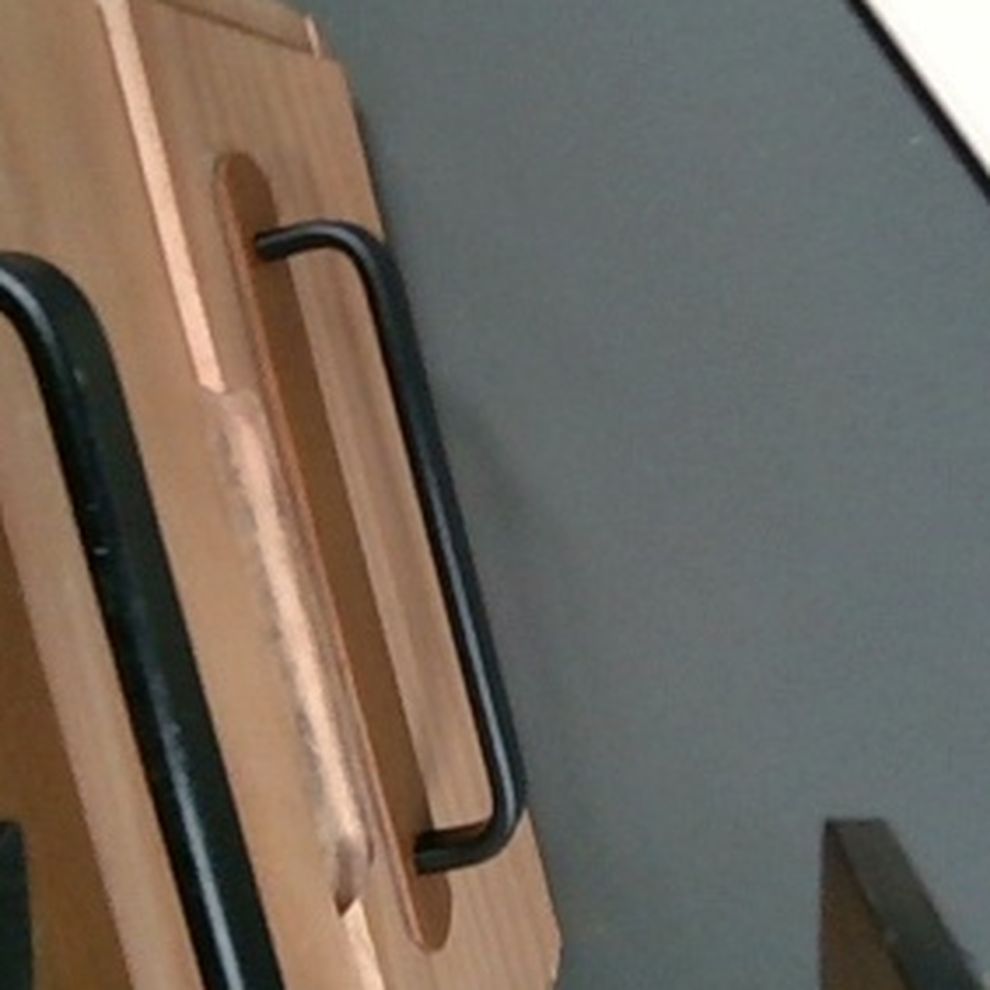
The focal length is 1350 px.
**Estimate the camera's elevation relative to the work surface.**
About 0.449 meters

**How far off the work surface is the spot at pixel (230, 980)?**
About 0.281 meters

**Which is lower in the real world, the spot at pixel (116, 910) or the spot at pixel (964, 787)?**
The spot at pixel (964, 787)

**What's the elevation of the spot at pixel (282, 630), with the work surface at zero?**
About 0.156 meters

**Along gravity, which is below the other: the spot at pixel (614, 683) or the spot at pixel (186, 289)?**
The spot at pixel (614, 683)

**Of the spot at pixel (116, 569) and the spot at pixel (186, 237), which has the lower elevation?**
The spot at pixel (186, 237)

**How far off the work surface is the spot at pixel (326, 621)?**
About 0.145 meters

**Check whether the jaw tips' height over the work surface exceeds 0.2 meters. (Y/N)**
Y

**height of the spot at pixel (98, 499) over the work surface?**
About 0.279 meters

